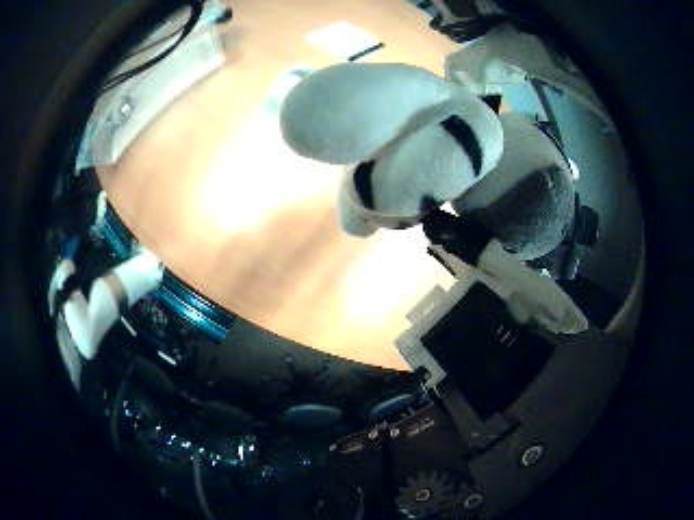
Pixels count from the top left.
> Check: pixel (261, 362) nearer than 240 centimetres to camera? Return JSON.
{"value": true}
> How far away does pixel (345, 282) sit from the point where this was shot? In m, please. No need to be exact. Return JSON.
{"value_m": 0.38}
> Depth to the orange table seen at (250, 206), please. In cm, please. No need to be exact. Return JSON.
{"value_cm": 28}
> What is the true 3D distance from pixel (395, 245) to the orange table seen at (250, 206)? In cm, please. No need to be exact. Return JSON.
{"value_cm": 33}
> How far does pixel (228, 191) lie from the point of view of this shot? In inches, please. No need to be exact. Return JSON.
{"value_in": 10}
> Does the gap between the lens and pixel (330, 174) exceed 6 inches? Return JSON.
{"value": true}
